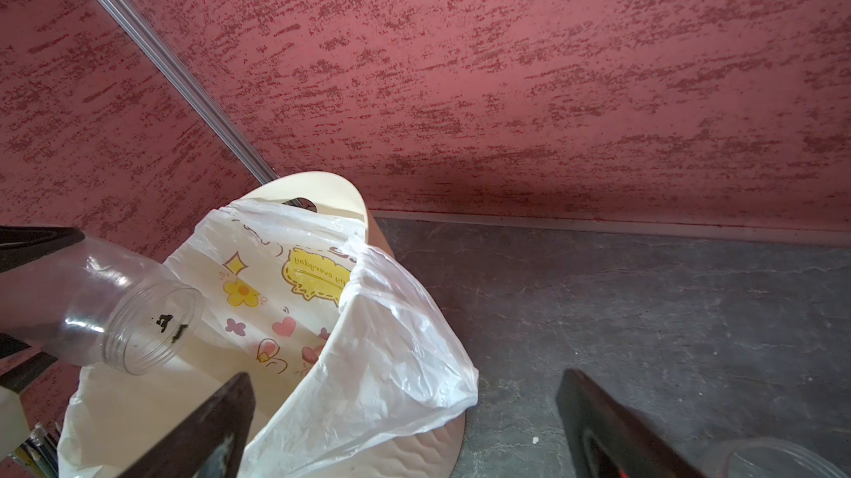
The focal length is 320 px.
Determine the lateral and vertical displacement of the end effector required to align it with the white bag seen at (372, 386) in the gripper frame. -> 0.8 inches left / 3.2 inches down
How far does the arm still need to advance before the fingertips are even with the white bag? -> 2.4 inches
